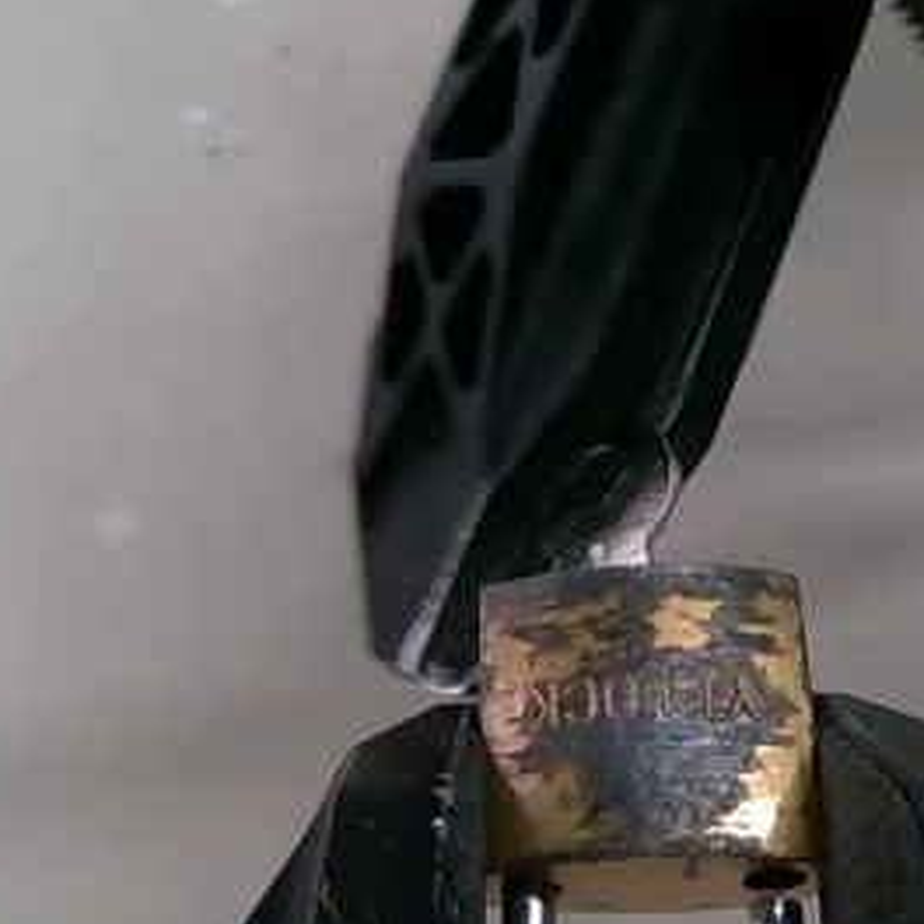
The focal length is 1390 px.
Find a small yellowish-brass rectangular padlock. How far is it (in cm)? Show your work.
Location: (649, 729)
Edges: (489, 746), (814, 730)
Size in the image = sqrt((814 - 489)^2 + (746 - 730)^2) = 325 px
Actual size: about 2.2 cm
Distance = focal length * actual size / size in the image = 1390 * 2.2 / 325 = 9.4 cm
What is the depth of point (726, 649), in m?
0.093
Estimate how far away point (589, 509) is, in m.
0.108
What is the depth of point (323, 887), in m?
0.077
